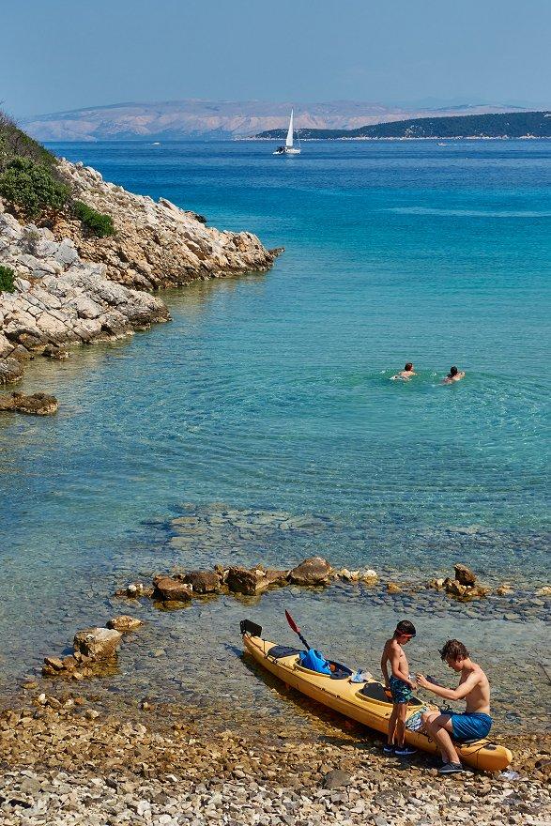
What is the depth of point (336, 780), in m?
13.04
